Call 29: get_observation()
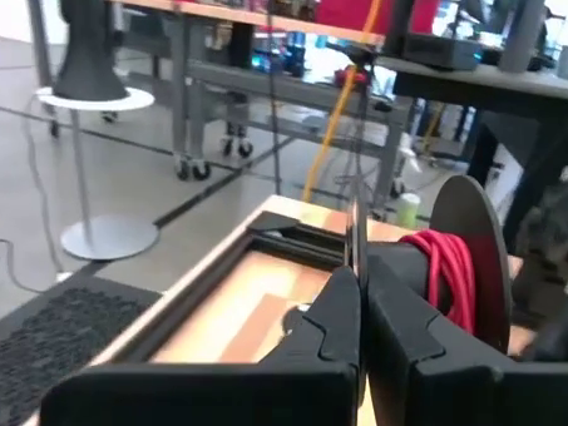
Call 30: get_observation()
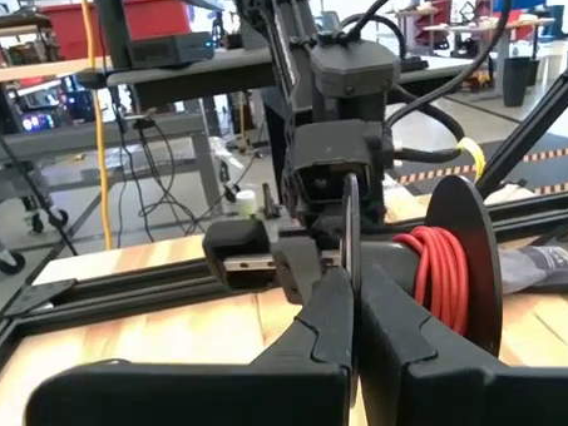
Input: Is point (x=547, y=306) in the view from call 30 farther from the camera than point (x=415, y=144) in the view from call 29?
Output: no
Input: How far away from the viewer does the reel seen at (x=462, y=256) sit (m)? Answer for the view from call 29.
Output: 0.11
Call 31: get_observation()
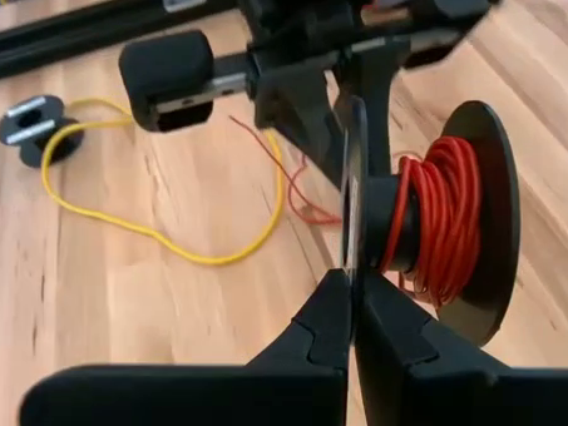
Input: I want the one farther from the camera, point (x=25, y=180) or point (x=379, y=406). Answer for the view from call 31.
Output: point (x=25, y=180)
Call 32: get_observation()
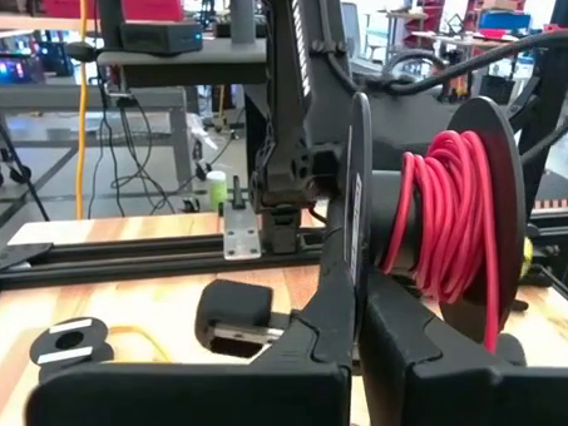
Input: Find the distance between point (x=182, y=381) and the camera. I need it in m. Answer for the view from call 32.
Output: 0.03
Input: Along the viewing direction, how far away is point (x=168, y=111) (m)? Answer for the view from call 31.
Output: 0.21
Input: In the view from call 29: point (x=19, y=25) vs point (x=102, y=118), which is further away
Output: point (x=19, y=25)
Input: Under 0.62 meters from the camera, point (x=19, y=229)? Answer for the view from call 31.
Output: yes
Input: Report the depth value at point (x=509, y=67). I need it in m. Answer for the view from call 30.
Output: 3.86
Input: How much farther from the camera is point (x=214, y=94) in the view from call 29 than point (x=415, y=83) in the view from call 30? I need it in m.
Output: 1.64
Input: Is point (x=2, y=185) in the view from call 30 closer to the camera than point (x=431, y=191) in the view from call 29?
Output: yes
